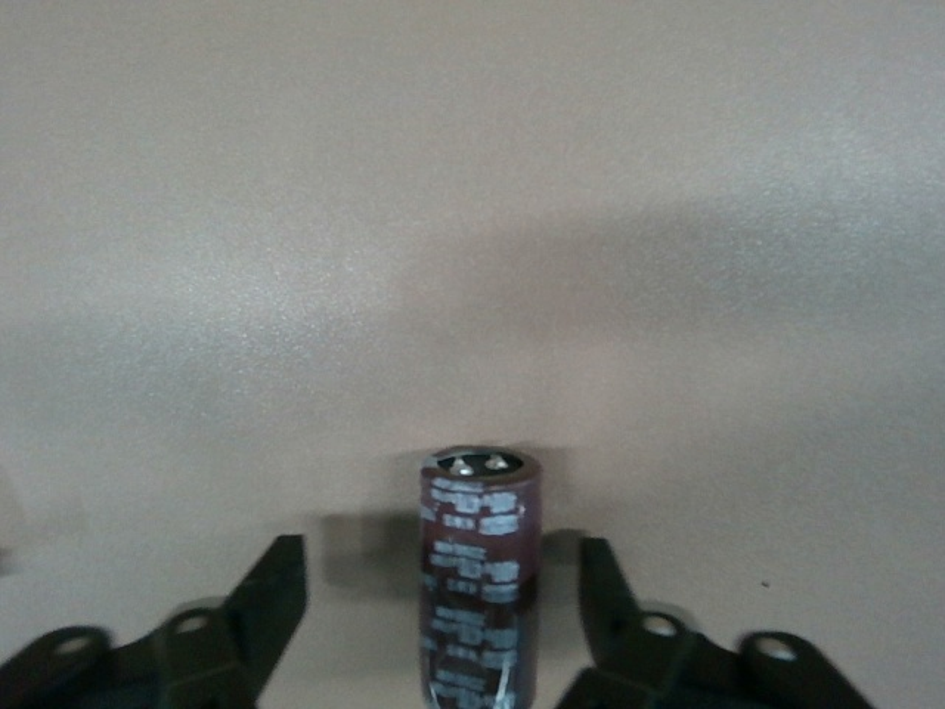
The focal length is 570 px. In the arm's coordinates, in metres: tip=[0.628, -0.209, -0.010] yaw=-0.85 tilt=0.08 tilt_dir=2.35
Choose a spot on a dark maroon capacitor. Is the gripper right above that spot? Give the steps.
Dark maroon capacitor: at (479, 562)
Spot straight below the gripper: (441, 577)
Offset right in the picture ~ 0.014 m
Offset up in the picture ~ 0.020 m
Picture right, in the arm's axes = (cos(yaw), sin(yaw)) = (cos(-0.85), sin(-0.85)) = (0.660, -0.751)
Picture up, in the arm's axes = (-sin(yaw), cos(yaw)) = (0.751, 0.660)
Move = offset right * picture right + offset up * picture up = 0.014 * (0.660, -0.751) + 0.020 * (0.751, 0.660) = (0.024, 0.003) m
New position = tip + move = (0.628, -0.209) + (0.024, 0.003) = (0.652, -0.206) m
Length of the move = sqrt(0.024**2 + 0.003**2) = 0.024 m
Lined up (within 0.02 m)? 0.024 >= 0.02, so no
